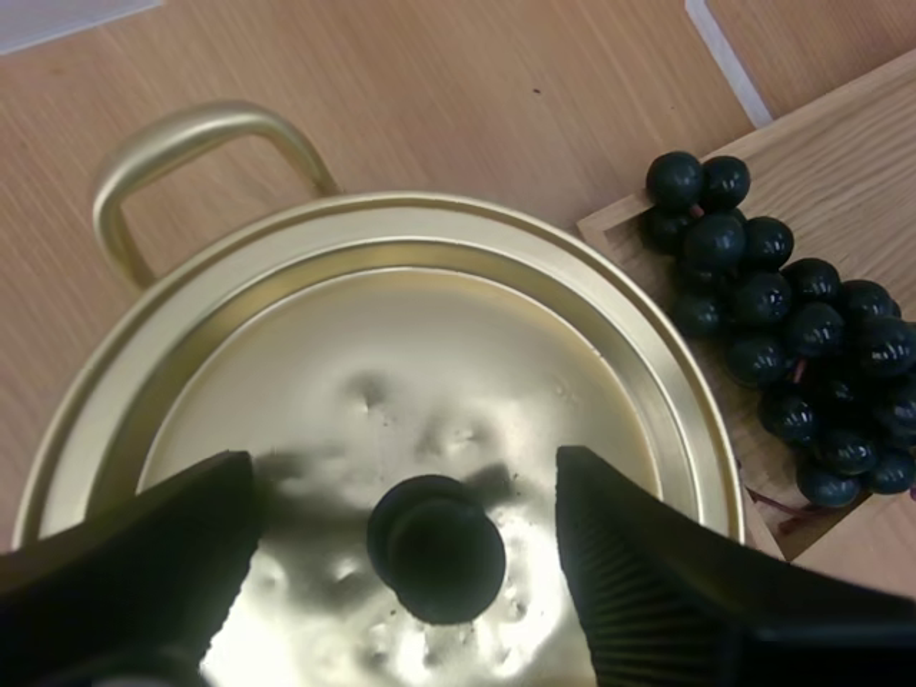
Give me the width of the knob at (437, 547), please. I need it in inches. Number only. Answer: 0.9
